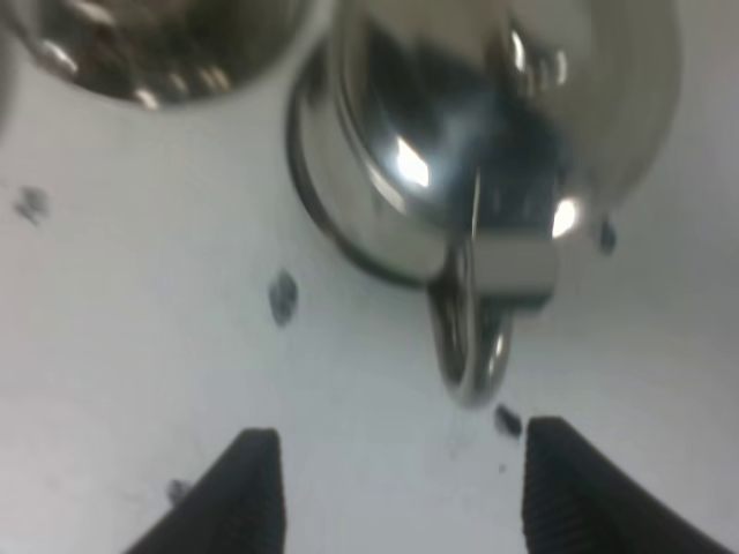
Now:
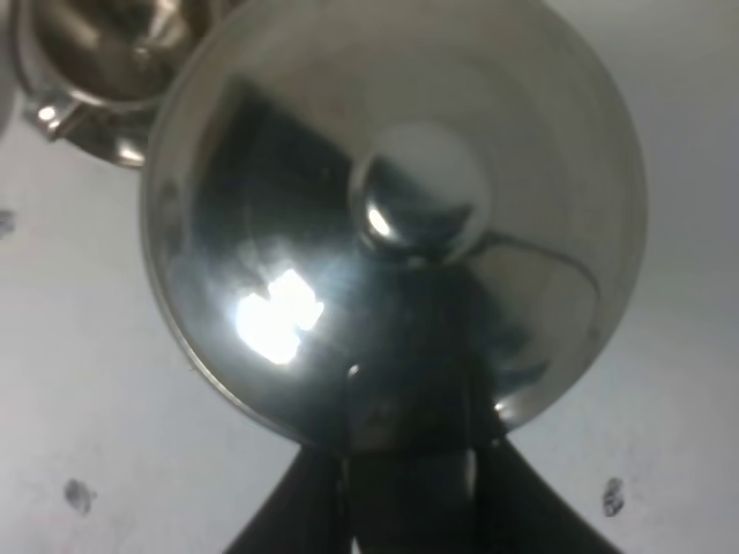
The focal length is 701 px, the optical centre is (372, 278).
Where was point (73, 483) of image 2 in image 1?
[175, 479]
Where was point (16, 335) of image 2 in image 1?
[78, 328]
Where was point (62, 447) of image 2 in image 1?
[155, 441]
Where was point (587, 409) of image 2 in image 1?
[717, 280]
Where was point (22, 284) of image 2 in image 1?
[72, 270]
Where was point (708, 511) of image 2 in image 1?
out of view
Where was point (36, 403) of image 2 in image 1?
[116, 399]
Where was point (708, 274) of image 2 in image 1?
out of view
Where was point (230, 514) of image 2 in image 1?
[354, 477]
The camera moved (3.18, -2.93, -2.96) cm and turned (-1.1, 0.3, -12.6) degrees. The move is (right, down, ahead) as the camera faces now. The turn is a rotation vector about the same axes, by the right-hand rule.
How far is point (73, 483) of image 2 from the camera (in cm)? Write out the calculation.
In image 1: (175, 479)
Lens distortion: small
Corrected for the turn = (175, 479) rotated by (1.1, -0.3, 12.6) degrees = (134, 417)
Shift in y = 417 − 483 = -66 px
Pixels from centre = 417 − 278 = 139 px
Depth = (focal length × move down − pixels from centre × move ahead) / shift = (701 × (-2.93) − 139 × (-2.96)) / (-66) = (-2053.93 − (-411.44)) / (-66) = -1642.49 / (-66) = 24.9 cm
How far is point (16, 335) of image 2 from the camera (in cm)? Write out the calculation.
In image 1: (78, 328)
Lens distortion: small
Corrected for the turn = (78, 328) rotated by (1.1, -0.3, 12.6) degrees = (71, 249)
Shift in y = 249 − 335 = -86 px
Pixels from centre = 249 − 278 = -29 px
Depth = (focal length × move down − pixels from centre × move ahead) / shift = (701 × (-2.93) − (-29) × (-2.96)) / (-86) = (-2053.93 − 85.84) / (-86) = -2139.77 / (-86) = 24.9 cm
